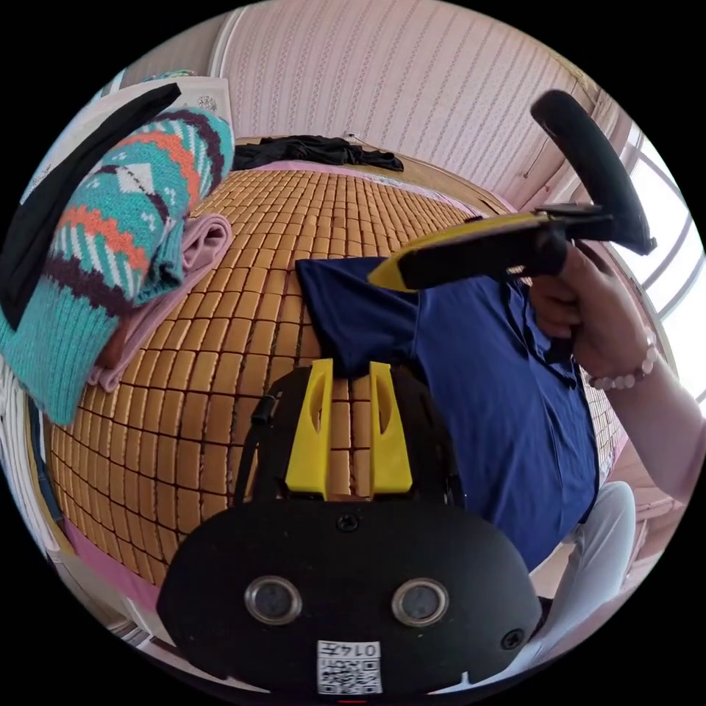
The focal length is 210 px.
Point [197, 435] is how far from the camera?
1. 2.6 inches
2. 5.3 inches
Answer: 2
What is the range offset of point [416, 213] behind point [344, 270]?
1. 7.3 inches
2. 14.2 inches
Answer: 1
I'd like to know the distance between point [279, 267] and point [344, 270].
1. 3.3 inches
2. 7.2 inches
3. 4.9 inches
Answer: 1
How far does point [416, 213] sit from point [479, 493]?
1. 22.4 inches
2. 183.2 inches
3. 91.0 inches
4. 45.2 inches
Answer: 1
How far into the scene is point [418, 232], counting from the camera?
1. 7.0 inches
2. 14.6 inches
Answer: 2
